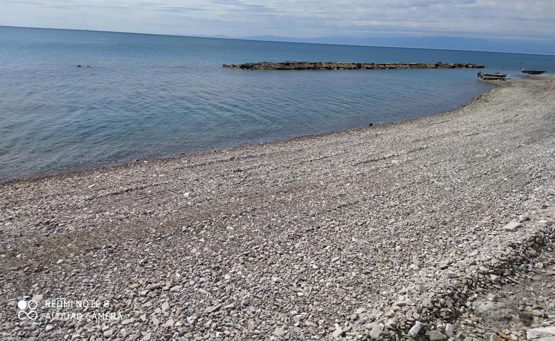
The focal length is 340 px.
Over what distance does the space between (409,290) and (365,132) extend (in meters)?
17.2

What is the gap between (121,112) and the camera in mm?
26531

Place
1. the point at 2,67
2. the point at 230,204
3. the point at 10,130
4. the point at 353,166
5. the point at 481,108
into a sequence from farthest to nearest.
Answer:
1. the point at 2,67
2. the point at 481,108
3. the point at 10,130
4. the point at 353,166
5. the point at 230,204

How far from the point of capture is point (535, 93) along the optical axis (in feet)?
130

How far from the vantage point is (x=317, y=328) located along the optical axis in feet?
19.2

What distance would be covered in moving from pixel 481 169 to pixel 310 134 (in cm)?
1161

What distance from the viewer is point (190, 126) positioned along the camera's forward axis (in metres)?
23.7

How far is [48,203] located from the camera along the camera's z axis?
11.1 m

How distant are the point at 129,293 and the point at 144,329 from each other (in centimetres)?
113

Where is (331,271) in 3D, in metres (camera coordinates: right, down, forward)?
(1.20, 2.22, 7.41)

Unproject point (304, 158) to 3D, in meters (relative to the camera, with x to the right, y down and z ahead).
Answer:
(1.29, -0.56, 16.08)

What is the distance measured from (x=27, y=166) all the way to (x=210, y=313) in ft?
47.1

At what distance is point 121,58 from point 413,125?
72857mm

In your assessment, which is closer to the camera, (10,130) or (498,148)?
(498,148)

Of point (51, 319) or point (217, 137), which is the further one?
point (217, 137)

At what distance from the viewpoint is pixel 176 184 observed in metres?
12.7

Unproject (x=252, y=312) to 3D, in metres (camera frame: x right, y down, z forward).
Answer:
(-0.48, 2.66, 6.32)

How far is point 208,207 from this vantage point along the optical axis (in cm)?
1072

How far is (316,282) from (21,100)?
32.0 meters

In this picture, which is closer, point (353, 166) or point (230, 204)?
point (230, 204)

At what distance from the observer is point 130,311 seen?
643 centimetres

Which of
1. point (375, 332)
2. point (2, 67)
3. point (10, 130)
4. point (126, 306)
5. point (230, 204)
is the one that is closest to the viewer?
point (375, 332)

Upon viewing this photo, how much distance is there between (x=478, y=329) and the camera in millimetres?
5758
